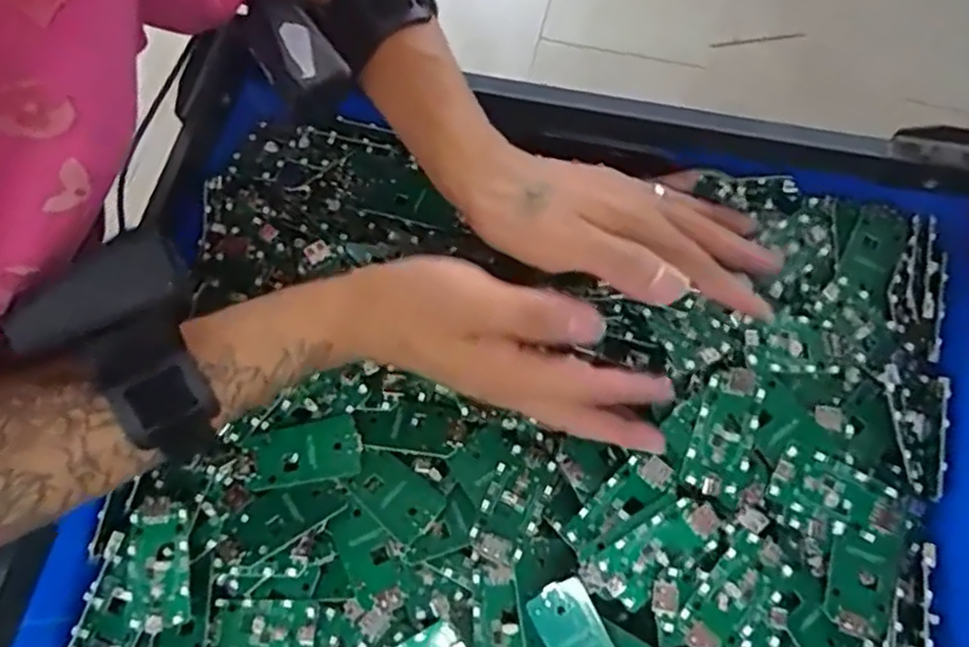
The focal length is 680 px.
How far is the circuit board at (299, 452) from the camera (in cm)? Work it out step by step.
Opposite edges: (253, 461), (361, 443)
True span ≈ 5.9 cm
Span in pixels = √((361 − 253)² + (461 − 443)²) = 109 px
Distance = focal length × true span ÷ span in pixels = 680 × 5.9 ÷ 109 = 36.8 cm
